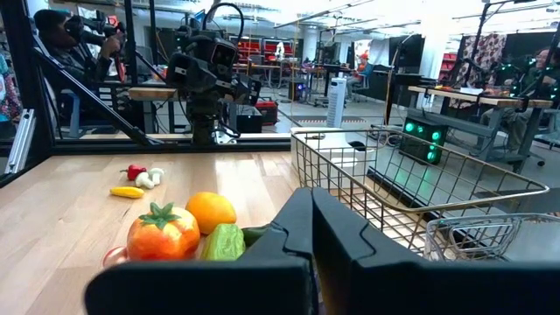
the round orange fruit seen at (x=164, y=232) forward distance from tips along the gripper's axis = 18.5 cm.
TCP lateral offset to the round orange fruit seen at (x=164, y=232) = 14.9 cm left.
